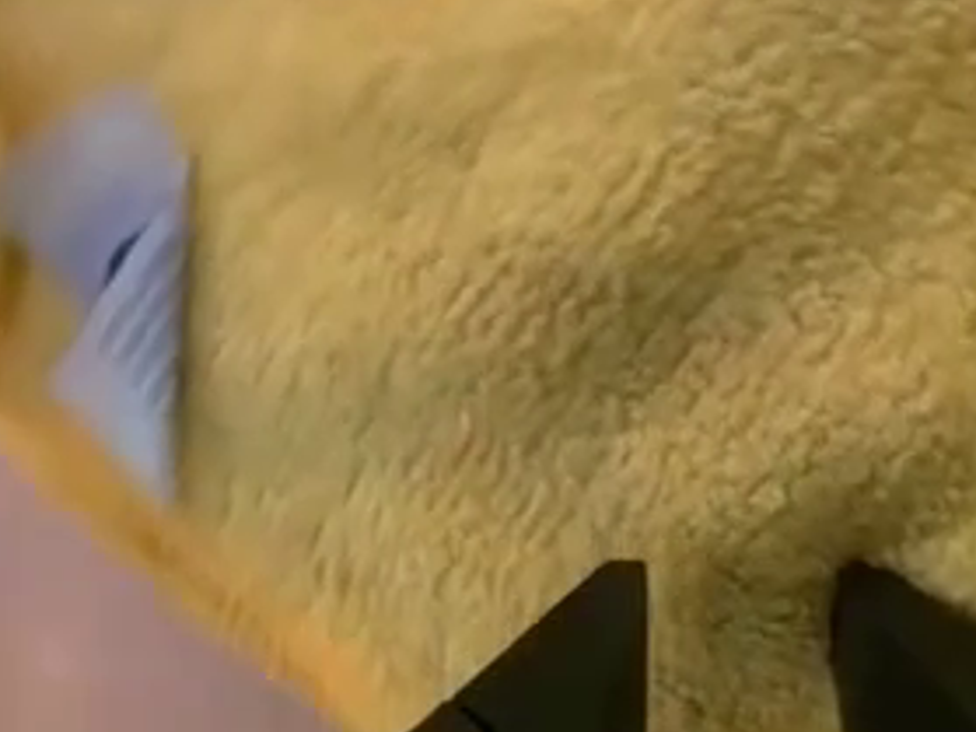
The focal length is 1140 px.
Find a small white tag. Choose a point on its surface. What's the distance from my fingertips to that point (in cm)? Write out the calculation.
Where the fingertips would meet: at (765, 622), depth ~ 11.0 cm
Small white tag: at (106, 309), depth ~ 12.6 cm
Ahead = object depth - fingertip depth = 12.6 - 11.0 = 1.6 cm
Right of the fingertips ~ -7.2 cm
Down from the fingertips ~ -3.2 cm
Distance = sqrt(ahead**2 + right**2 + down**2) = sqrt(1.6**2 + (-7.2)**2 + (-3.2)**2) = 8.0 cm
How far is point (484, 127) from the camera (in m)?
0.109
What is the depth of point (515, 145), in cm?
10.8
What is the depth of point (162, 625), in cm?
13.0
